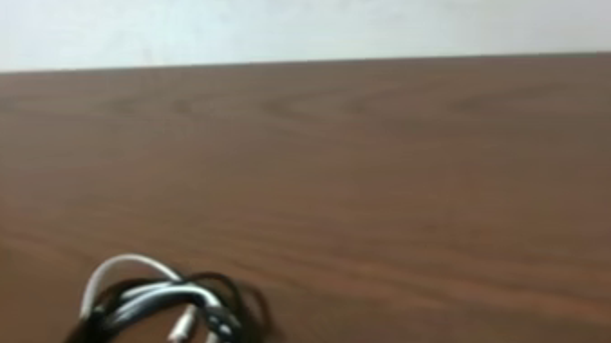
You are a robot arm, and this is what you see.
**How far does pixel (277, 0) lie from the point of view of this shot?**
664 millimetres or so.

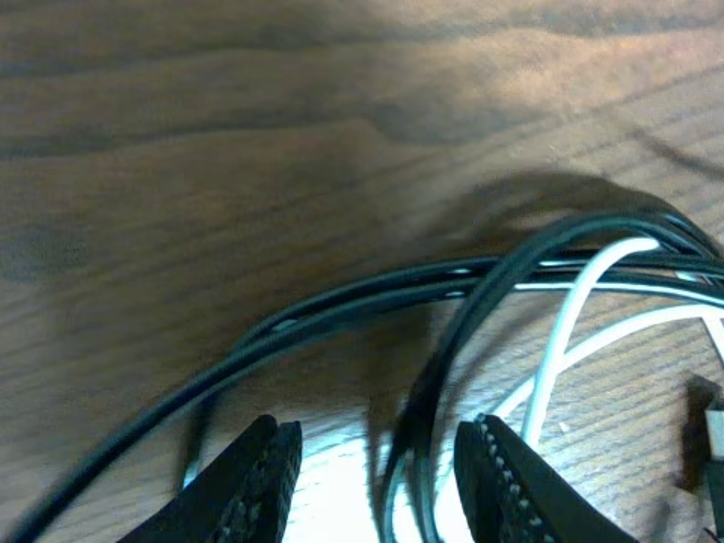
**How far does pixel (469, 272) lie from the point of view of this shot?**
107 millimetres or so.

